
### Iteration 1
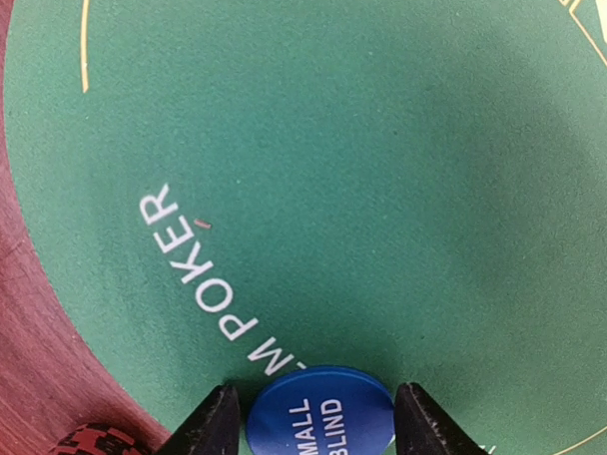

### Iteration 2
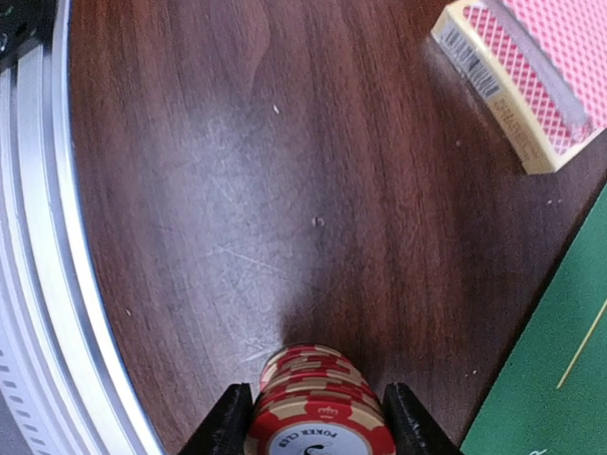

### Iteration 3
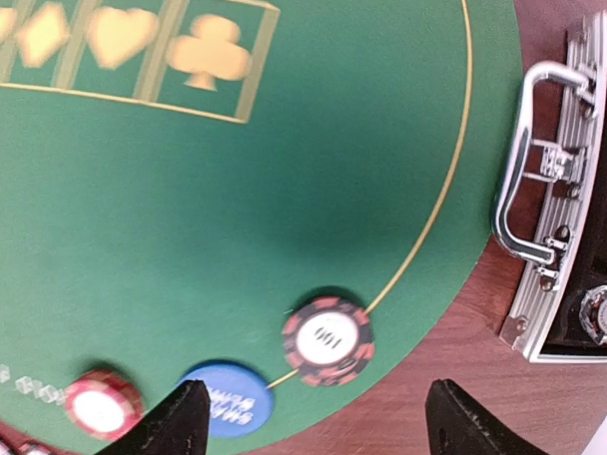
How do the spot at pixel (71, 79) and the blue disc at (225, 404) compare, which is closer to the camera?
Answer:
the spot at pixel (71, 79)
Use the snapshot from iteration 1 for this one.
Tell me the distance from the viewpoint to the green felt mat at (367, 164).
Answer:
0.087 m
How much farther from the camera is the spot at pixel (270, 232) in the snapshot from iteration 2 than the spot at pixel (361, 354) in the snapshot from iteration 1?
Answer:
0.024 m
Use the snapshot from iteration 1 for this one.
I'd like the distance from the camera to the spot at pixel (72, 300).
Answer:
0.087 m
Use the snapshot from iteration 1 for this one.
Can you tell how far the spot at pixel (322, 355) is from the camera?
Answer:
0.094 m
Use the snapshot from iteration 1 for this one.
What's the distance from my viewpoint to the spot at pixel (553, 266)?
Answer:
0.096 m
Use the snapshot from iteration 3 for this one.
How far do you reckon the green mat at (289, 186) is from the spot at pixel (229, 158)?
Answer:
0.028 m
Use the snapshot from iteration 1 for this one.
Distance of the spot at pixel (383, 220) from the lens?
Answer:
0.090 m
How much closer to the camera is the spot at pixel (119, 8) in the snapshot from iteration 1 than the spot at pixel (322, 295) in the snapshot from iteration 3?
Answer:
0.076 m
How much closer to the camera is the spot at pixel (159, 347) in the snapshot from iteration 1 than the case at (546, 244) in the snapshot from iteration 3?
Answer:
0.049 m
